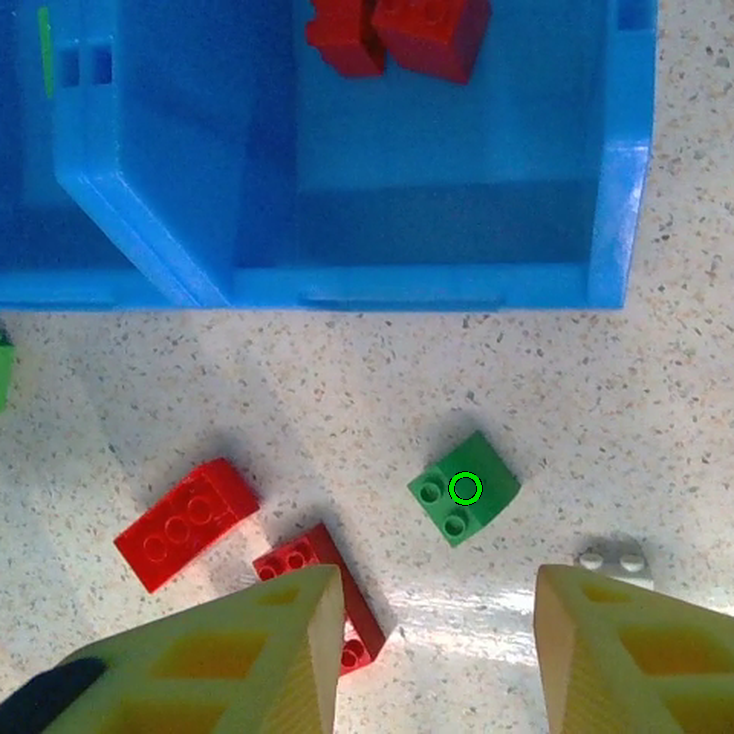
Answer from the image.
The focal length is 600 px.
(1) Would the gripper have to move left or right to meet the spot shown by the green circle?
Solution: Right
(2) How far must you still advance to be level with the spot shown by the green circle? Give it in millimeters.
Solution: About 125 mm
